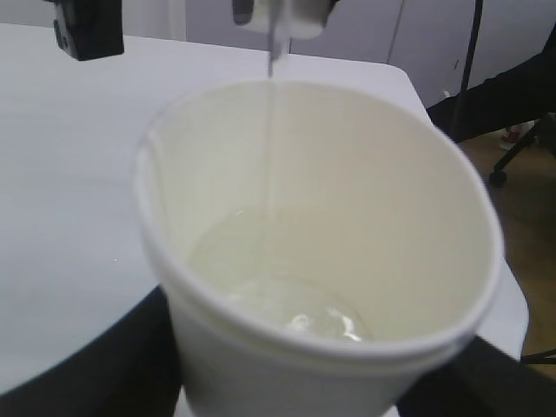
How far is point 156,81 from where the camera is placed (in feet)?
1.565

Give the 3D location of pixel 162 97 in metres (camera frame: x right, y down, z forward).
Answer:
(-0.120, -0.101, 0.446)

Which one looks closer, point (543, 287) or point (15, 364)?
point (15, 364)

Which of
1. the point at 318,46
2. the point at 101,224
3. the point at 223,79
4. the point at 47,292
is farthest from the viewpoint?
the point at 318,46

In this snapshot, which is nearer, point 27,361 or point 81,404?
point 81,404

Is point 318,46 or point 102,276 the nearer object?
point 102,276

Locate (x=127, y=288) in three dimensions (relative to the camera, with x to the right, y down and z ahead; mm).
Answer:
(-85, 53, 241)

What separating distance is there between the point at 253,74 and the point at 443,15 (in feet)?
4.386

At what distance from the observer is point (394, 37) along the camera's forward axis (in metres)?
1.613

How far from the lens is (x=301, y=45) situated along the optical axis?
157.2 cm

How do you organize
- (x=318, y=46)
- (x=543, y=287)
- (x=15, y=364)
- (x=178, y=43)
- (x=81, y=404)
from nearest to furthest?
(x=81, y=404)
(x=15, y=364)
(x=178, y=43)
(x=543, y=287)
(x=318, y=46)

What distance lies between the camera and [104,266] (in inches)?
9.97

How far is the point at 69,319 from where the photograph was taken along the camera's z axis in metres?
0.222

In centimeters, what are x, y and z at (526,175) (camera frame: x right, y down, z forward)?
(104.6, -8.1, 181.3)

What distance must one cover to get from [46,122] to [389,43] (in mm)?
1477

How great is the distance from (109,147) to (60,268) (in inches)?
5.40

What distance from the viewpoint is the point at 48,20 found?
670 millimetres

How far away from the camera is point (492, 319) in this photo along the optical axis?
250 mm

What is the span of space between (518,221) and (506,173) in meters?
0.340

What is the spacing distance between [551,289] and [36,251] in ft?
4.712

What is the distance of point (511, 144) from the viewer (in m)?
1.993

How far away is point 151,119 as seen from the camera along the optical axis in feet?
1.317

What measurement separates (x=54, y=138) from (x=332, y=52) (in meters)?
1.394
